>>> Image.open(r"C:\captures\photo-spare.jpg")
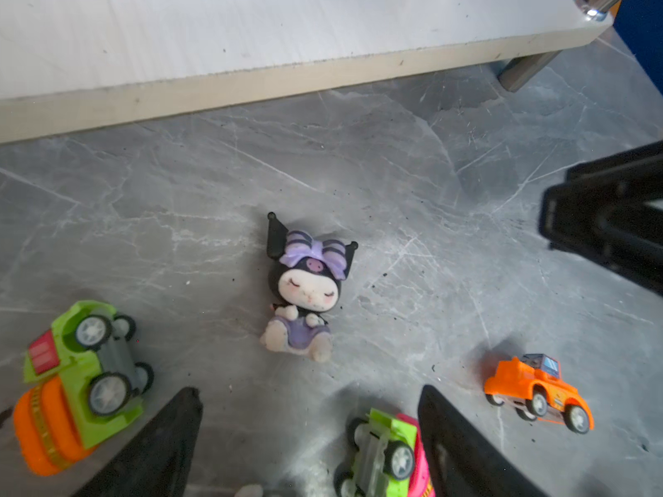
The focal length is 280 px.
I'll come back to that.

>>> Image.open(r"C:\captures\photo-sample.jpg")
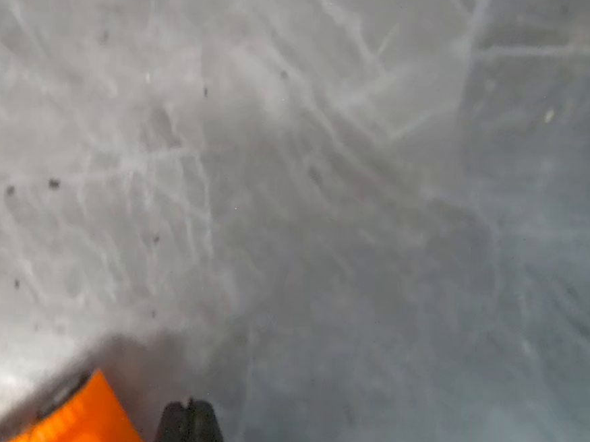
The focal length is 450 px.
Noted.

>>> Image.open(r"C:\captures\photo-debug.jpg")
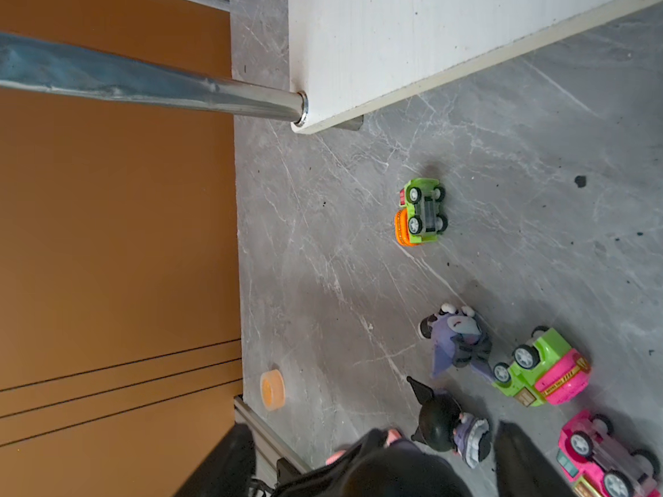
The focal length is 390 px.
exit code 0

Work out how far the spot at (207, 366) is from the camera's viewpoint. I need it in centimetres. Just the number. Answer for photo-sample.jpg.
11.2
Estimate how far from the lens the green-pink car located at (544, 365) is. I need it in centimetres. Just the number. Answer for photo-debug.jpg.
21.3
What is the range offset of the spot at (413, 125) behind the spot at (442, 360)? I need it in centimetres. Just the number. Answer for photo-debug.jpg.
6.3
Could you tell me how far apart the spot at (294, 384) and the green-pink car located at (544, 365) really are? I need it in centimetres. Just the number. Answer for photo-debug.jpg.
40.3
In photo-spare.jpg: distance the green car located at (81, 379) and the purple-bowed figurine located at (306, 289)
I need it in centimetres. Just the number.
8.8
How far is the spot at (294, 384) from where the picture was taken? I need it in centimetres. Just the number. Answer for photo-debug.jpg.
56.1
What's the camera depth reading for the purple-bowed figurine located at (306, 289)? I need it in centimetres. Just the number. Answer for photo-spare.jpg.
12.5
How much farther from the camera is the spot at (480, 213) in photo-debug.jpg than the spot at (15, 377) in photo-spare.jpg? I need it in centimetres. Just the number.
16.7
